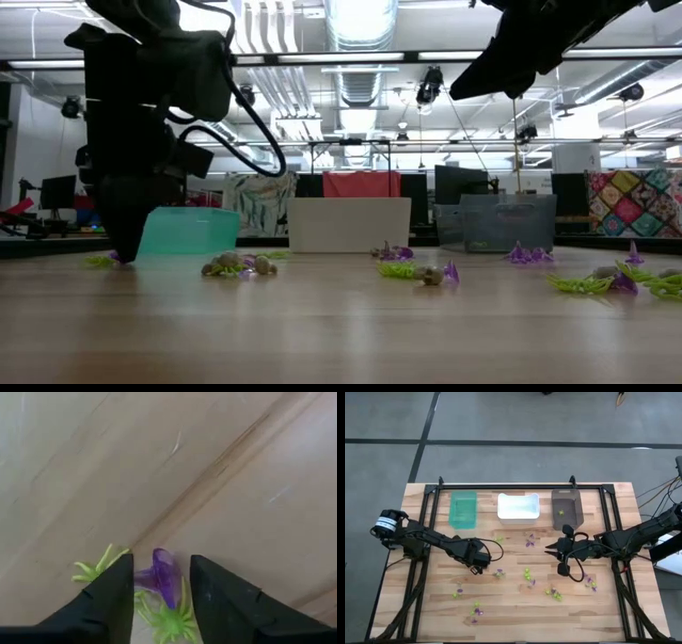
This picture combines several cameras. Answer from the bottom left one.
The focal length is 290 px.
Question: Check which is nearer my gripper tips — the purple trinket at (161, 574) or the green spider at (170, 623).
Answer: Relative to the fingertips, the closer of the purple trinket at (161, 574) and the green spider at (170, 623) is the purple trinket.

